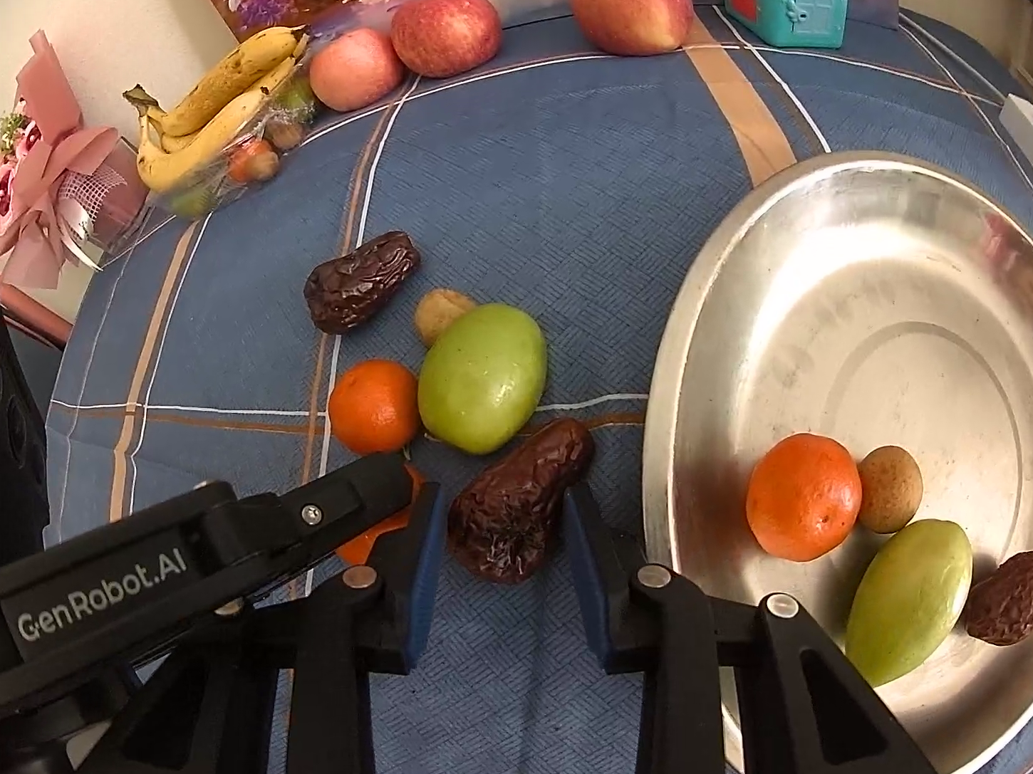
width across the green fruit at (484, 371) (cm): 4
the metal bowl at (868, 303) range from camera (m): 0.12
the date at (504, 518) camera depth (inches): 5
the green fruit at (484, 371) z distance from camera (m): 0.13
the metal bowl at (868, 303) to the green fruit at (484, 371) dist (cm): 15
